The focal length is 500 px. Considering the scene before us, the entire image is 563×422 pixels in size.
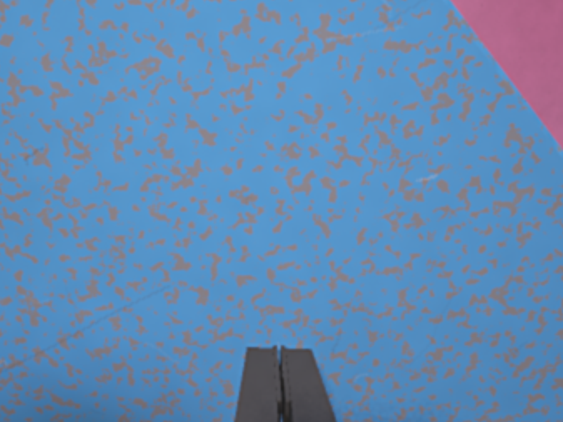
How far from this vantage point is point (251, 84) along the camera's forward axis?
0.133 meters

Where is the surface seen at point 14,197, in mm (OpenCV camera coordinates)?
(-77, -4, 138)

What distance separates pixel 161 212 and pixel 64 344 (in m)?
0.057

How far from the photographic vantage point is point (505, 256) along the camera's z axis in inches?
6.24

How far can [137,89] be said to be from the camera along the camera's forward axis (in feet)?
0.427

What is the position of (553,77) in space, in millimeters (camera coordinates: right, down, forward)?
(528, -262, 1023)

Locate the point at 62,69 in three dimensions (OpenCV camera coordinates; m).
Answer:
(-0.058, -0.037, 0.127)

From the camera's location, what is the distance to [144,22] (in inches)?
4.90

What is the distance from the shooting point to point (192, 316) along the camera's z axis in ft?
0.515

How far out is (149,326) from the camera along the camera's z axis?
0.516ft

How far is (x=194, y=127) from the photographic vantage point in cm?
13.5

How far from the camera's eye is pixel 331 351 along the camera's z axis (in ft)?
0.545

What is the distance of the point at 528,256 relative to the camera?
159mm
